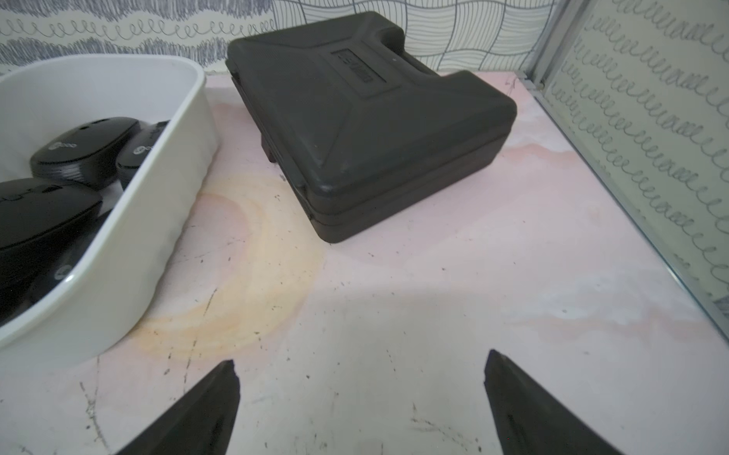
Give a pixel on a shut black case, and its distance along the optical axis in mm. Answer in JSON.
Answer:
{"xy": [367, 128], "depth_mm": 182}

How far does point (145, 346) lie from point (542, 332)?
0.838 feet

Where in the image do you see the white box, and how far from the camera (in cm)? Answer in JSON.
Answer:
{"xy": [125, 253], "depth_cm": 14.1}

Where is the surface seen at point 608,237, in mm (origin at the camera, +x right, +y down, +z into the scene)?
(204, 8, 221)

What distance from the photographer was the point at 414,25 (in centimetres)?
35.7

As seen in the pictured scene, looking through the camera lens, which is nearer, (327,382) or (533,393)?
(533,393)

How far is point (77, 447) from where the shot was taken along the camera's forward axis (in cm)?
13.4

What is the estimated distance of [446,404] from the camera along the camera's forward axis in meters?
0.15

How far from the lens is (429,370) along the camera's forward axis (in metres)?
0.16

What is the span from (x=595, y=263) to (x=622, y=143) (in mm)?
201

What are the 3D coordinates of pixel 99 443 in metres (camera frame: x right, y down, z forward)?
(-0.138, 0.105, 0.135)

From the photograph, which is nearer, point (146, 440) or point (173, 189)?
point (146, 440)

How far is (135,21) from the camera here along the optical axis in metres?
0.33

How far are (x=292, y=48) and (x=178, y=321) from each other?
0.24 meters

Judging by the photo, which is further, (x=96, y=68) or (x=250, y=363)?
(x=96, y=68)

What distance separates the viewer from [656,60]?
273 millimetres

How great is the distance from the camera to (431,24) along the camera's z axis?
1.174 ft

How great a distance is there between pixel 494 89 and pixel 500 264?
13.5 cm

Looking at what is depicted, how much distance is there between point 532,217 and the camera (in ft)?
0.75
